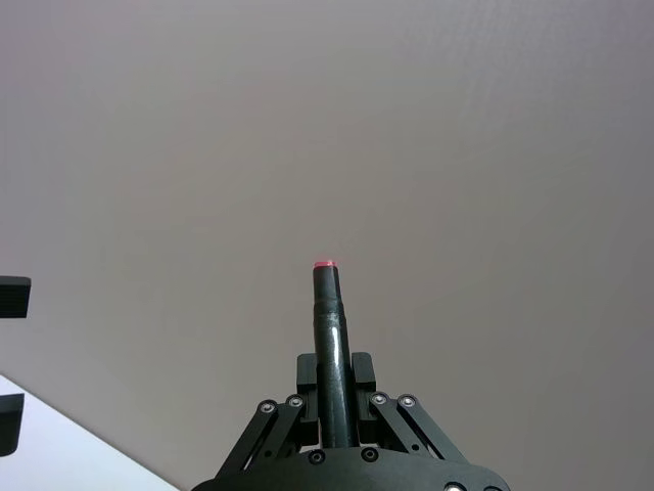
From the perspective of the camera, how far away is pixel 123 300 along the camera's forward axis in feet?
1.225

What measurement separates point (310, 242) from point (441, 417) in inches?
6.01

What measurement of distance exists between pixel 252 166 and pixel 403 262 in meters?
0.142

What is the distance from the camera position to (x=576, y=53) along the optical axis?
237 millimetres

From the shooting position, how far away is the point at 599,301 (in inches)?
9.26

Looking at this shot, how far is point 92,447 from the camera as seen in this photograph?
349 millimetres

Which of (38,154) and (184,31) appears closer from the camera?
(184,31)

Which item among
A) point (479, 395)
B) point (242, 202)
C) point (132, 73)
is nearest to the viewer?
point (479, 395)

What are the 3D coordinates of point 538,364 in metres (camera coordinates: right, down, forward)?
(0.133, 0.074, 0.248)

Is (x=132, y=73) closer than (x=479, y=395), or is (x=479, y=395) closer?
(x=479, y=395)

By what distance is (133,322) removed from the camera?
14.55 inches

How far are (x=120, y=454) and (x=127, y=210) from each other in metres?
0.218

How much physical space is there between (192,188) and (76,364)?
219 millimetres

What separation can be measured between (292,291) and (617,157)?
22.7 centimetres

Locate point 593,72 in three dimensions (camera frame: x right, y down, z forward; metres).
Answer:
(0.158, -0.102, 0.234)

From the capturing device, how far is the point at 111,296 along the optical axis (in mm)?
378

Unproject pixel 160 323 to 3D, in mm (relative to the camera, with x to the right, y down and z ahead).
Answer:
(-146, 69, 358)

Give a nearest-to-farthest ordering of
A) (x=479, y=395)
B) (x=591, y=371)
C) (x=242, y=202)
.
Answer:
(x=591, y=371)
(x=479, y=395)
(x=242, y=202)

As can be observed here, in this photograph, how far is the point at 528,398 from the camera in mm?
250

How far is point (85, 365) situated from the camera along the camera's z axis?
0.391m

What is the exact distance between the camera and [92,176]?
38.5cm

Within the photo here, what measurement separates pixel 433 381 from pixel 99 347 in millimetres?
312
